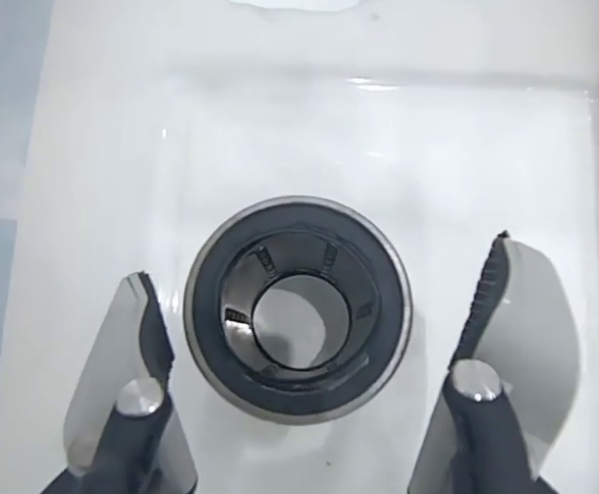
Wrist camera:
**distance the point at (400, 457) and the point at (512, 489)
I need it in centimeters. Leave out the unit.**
10.7

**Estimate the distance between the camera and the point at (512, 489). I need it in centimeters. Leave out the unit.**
6.8

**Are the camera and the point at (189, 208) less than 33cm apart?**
yep

